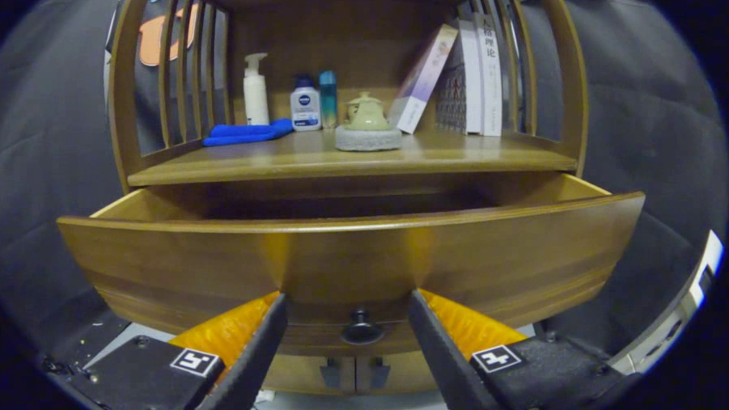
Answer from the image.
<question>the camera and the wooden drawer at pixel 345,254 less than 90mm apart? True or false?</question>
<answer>false</answer>
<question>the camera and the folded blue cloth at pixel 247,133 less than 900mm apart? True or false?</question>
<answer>true</answer>
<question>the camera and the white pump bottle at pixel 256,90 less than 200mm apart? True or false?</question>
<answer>false</answer>
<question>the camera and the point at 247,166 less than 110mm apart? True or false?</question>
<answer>false</answer>
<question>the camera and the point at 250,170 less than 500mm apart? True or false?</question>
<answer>true</answer>
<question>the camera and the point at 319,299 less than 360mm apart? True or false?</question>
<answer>true</answer>
